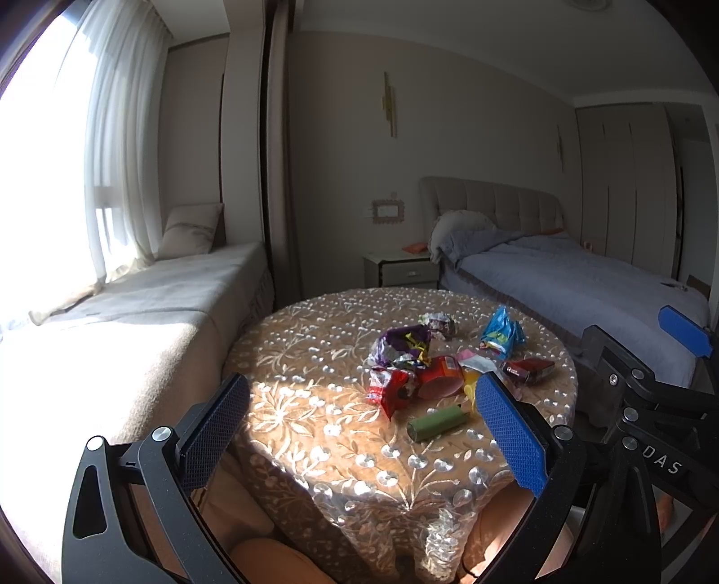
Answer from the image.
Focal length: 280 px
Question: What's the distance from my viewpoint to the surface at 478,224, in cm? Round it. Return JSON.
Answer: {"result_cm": 194}

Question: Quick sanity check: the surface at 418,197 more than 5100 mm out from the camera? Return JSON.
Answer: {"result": false}

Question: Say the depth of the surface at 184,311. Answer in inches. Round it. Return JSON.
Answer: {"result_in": 19}

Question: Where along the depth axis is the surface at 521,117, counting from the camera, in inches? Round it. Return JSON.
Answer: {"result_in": 82}

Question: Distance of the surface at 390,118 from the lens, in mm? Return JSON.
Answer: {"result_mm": 1862}

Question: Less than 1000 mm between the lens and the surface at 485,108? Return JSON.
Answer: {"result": false}

